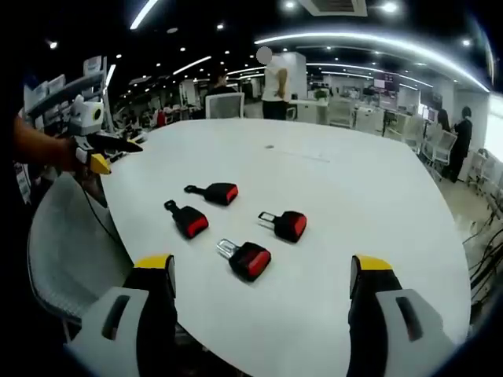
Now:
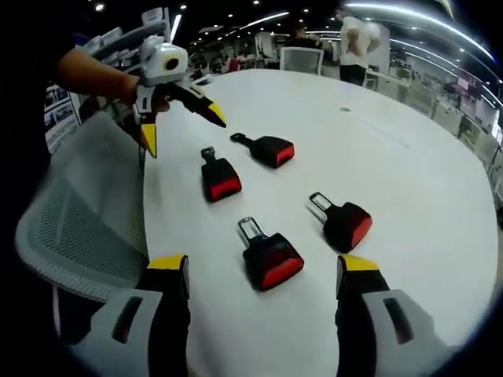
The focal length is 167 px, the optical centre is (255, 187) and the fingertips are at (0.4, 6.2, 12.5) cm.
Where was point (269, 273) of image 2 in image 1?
[251, 266]
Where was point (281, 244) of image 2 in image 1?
[252, 247]
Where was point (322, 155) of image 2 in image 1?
[259, 187]
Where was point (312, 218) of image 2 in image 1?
[264, 229]
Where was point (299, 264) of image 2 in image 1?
[268, 255]
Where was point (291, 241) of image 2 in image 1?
[256, 243]
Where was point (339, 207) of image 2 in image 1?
[281, 216]
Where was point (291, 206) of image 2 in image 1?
[248, 226]
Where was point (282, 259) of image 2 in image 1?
[256, 255]
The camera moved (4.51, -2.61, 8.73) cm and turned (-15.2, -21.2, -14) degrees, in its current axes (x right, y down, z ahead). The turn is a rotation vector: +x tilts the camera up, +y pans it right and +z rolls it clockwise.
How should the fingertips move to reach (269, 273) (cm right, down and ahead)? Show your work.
In image 1: (251, 266)
Lens distortion: small
Without the rotation = (251, 266) rotated by (15.2, 21.2, 14) degrees = (299, 223)
Parallax in y = 223 - 273 = -50 px
Pixels from centre = 223 - 187 = 36 px
Depth = (focal length * move down - pixels from centre * move ahead) / parallax = (167 * (-2.61) - 36 * 8.73) / (-50) = (-435.87 - 314.28) / (-50) = -750.15 / (-50) = 15.0 cm
Right of the camera: about 1.3 cm
Down from the camera: about 8.6 cm
Offset = (right, down, depth) - fingertips = (1.3, 8.6, 15.0) - (0.4, 6.2, 12.5) = (0.9, 2.4, 2.5) cm
Would closing now pinch that exact spot? no
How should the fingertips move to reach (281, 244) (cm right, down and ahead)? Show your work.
In image 1: (252, 247)
Lens distortion: small
Without the rotation = (252, 247) rotated by (15.2, 21.2, 14) degrees = (305, 207)
Parallax in y = 207 - 244 = -37 px
Pixels from centre = 207 - 187 = 20 px
Depth = (focal length * move down - pixels from centre * move ahead) / parallax = (167 * (-2.61) - 20 * 8.73) / (-37) = (-435.87 - 174.6) / (-37) = -610.47 / (-37) = 16.5 cm
Right of the camera: about 2.7 cm
Down from the camera: about 6.0 cm
Offset = (right, down, depth) - fingertips = (2.7, 6.0, 16.5) - (0.4, 6.2, 12.5) = (2.3, -0.2, 4.0) cm
Would closing now pinch that exact spot? no
